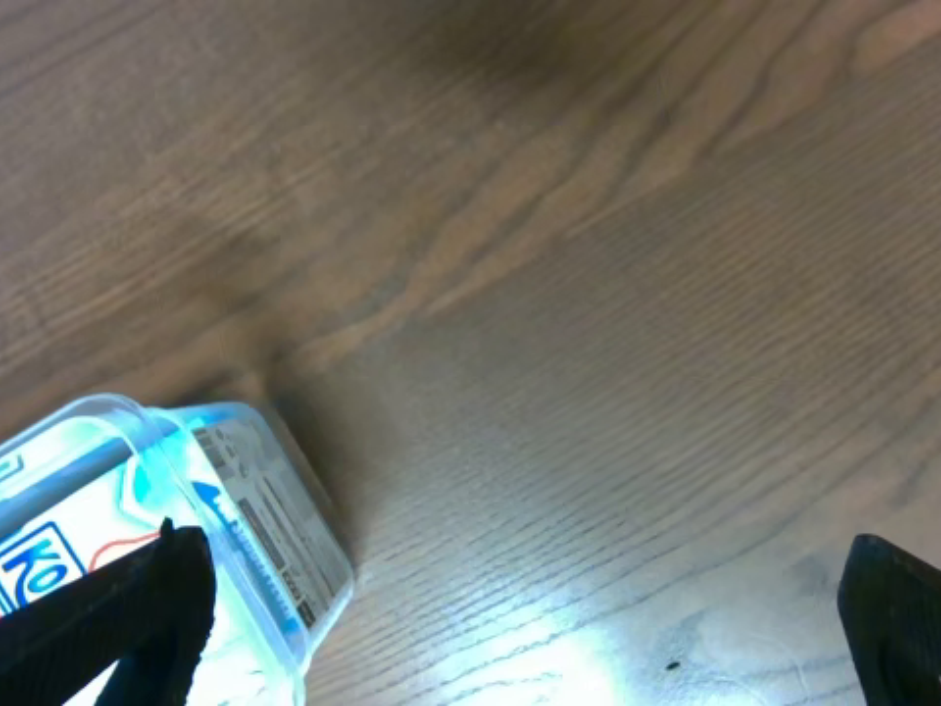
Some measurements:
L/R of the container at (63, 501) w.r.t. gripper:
Left
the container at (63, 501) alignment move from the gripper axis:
Left by 20.7 cm, down by 10.6 cm
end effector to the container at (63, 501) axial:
15.4 cm
